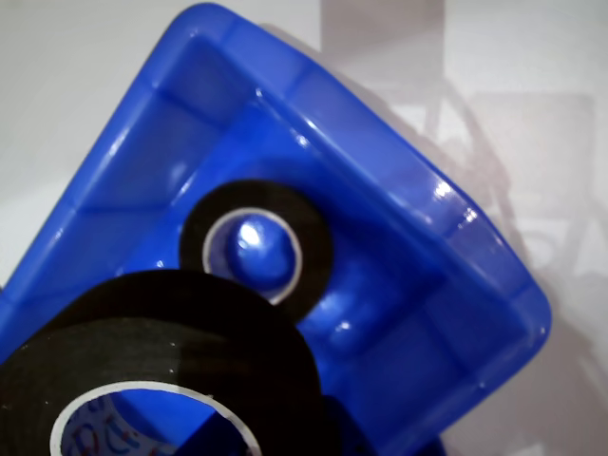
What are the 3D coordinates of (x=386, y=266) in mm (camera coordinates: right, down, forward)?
(34, 14, 135)

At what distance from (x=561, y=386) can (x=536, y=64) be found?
12.8 cm

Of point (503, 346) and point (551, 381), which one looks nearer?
point (503, 346)

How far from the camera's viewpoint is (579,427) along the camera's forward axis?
0.450 feet

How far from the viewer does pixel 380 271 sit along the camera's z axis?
13.6cm

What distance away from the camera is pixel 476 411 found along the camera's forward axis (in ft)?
0.47

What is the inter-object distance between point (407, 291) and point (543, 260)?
5.3cm

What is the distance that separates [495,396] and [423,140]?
4.40 inches

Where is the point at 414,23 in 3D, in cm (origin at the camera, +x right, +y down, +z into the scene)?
(4.1, -7.6, 12.0)

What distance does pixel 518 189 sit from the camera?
12.5 cm

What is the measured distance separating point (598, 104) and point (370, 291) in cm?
10.7

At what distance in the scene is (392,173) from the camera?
79mm

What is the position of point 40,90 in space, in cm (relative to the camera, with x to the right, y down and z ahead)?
(-11.8, -6.4, 14.8)

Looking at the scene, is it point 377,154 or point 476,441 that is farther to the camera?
point 476,441

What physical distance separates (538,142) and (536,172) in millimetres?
11

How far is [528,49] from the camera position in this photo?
0.12 meters

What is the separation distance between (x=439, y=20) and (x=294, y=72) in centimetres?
7.5

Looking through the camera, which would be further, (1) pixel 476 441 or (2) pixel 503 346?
(1) pixel 476 441

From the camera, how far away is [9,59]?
0.15 metres

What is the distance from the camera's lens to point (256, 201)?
125 mm

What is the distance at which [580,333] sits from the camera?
0.429 ft
